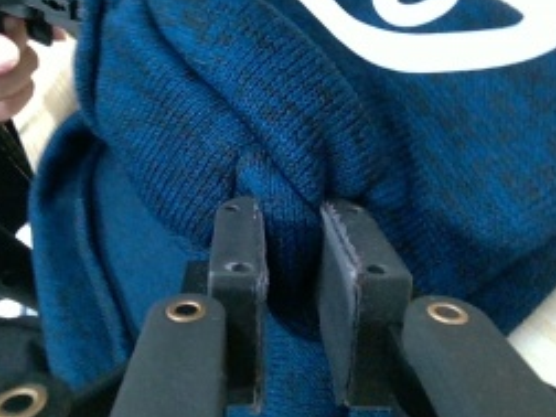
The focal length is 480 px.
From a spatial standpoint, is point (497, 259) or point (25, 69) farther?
point (25, 69)

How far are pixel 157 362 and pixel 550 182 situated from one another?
92 millimetres

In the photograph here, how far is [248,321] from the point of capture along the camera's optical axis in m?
0.07

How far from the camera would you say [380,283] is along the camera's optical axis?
7.4cm

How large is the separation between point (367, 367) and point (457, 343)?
1.9 centimetres

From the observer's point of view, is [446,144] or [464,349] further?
[446,144]

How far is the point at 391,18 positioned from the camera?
0.16 m

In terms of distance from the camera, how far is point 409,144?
12.7cm

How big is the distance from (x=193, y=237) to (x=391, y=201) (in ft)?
0.16

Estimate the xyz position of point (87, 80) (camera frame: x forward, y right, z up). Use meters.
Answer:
(0.150, -0.062, 0.042)

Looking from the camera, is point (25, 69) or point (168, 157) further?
point (25, 69)

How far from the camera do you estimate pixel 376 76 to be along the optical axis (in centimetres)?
14.5

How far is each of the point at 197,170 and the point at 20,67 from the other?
7.65 inches

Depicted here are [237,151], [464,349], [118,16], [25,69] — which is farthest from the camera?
[25,69]

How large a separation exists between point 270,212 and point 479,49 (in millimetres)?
84

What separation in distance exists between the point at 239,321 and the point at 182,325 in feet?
0.04

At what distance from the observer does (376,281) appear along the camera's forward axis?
7.4cm

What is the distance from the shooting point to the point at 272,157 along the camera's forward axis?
102 mm

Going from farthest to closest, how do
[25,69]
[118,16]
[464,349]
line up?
1. [25,69]
2. [118,16]
3. [464,349]

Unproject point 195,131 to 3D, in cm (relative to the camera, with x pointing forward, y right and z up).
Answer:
(11.1, -2.0, 1.8)

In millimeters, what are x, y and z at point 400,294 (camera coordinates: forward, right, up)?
(75, 18, -13)

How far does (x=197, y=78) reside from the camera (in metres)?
0.12

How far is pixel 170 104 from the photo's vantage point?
0.12m
